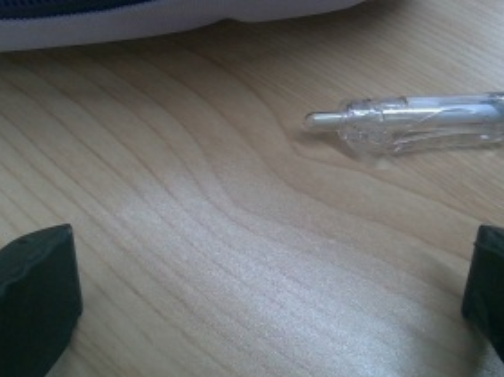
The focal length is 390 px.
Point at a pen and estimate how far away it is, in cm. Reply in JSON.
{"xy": [389, 125], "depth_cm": 11.1}
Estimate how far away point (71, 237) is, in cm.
8.1
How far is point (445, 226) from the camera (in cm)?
10.5
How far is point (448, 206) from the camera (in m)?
0.108
